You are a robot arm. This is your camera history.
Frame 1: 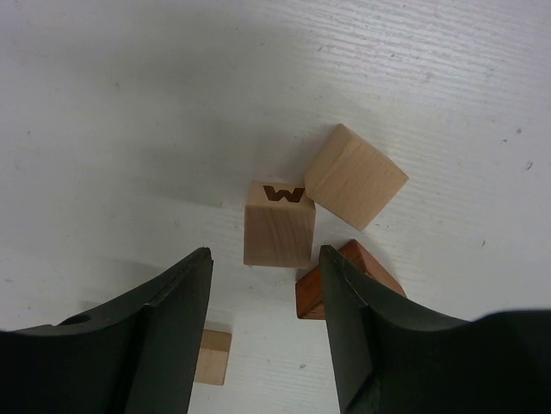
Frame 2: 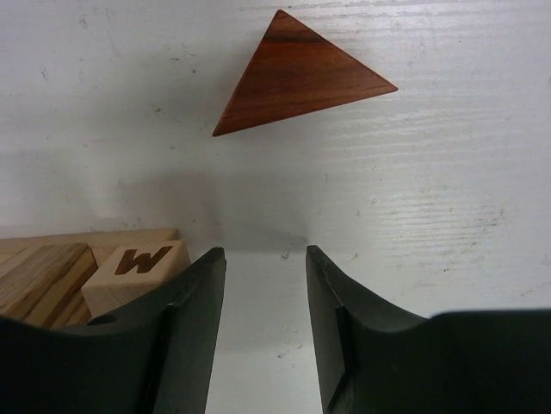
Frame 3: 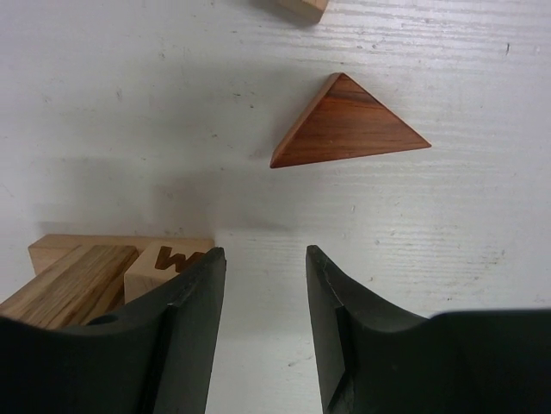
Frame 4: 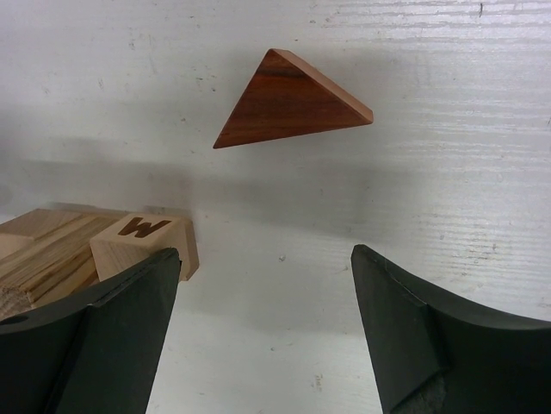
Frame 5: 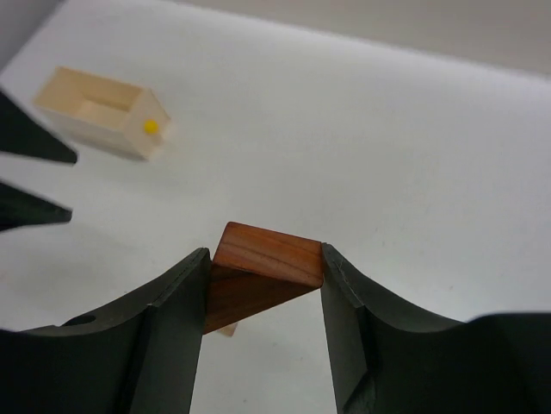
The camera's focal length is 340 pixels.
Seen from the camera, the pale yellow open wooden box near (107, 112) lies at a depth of 513 mm.
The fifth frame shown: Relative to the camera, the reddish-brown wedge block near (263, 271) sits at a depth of 130 mm.
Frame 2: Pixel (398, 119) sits 130 mm from the camera.
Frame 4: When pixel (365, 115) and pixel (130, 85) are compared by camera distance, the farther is pixel (130, 85).
